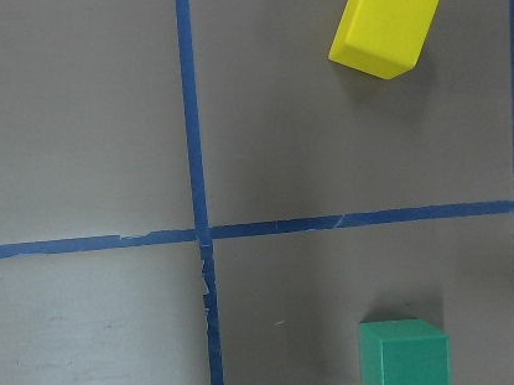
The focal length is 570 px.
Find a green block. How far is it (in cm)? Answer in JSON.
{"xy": [405, 363], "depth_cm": 39.5}
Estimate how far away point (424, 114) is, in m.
0.427
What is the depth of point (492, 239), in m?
0.439
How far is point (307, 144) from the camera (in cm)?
42.8
